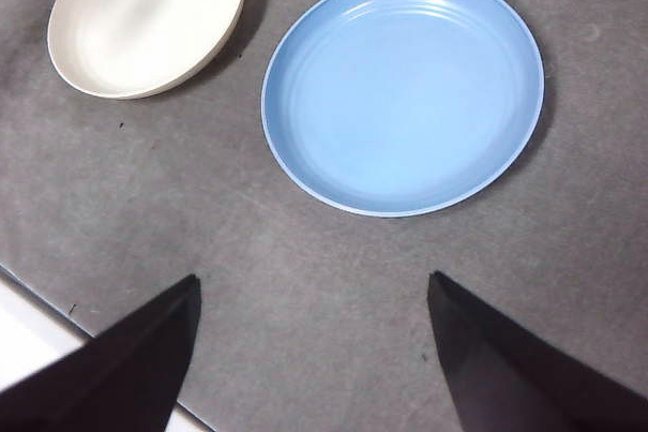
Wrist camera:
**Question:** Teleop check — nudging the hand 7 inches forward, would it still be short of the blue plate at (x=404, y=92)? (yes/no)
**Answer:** Yes

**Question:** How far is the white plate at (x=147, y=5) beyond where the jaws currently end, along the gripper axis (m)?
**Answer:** 0.393 metres

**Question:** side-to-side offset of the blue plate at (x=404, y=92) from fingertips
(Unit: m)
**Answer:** Right: 0.069 metres

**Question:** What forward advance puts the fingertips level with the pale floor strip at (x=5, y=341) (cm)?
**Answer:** 20.5 centimetres

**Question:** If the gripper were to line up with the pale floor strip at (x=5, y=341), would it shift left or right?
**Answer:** Left

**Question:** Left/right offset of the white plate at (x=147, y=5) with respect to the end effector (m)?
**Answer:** Left: 0.161 metres

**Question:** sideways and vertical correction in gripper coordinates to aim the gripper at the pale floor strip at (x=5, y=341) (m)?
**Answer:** Left: 0.244 metres; down: 0.190 metres

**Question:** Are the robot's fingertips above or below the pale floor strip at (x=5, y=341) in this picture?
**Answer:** Above

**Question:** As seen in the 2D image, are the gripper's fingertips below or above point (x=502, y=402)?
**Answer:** Above

